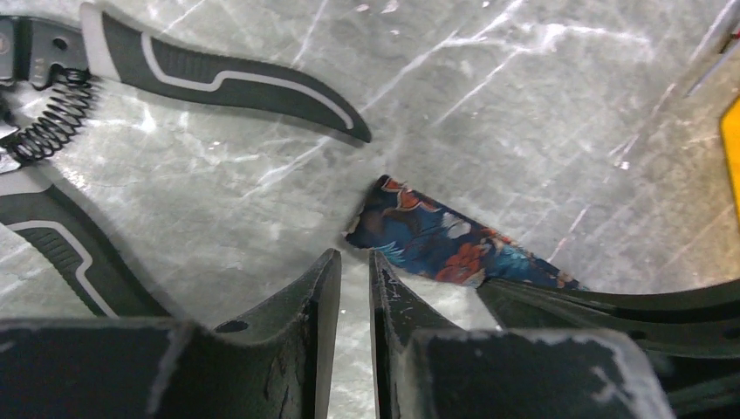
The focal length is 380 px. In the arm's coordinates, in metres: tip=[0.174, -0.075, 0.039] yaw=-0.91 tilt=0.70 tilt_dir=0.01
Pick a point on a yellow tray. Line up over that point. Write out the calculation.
Yellow tray: pixel (733, 165)
Where the gripper would land: (324, 226)
Gap right in the picture ≈ 0.353 m
Gap up in the picture ≈ 0.000 m
Picture right, in the arm's axes = (cos(yaw), sin(yaw)) = (cos(-0.91), sin(-0.91)) = (0.614, -0.790)
Picture up, in the arm's axes = (-sin(yaw), cos(yaw)) = (0.790, 0.614)
Move = gap right · picture right + gap up · picture up = 0.353 · (0.614, -0.790) + 0.000 · (0.790, 0.614) = (0.217, -0.279) m
Goal = tip + move = (0.174, -0.075) + (0.217, -0.279) = (0.391, -0.354) m
Distance to move = √(0.217² + (-0.279)²) = 0.353 m
Already lined up (within 0.02 m)? 0.353 ≥ 0.02, so no
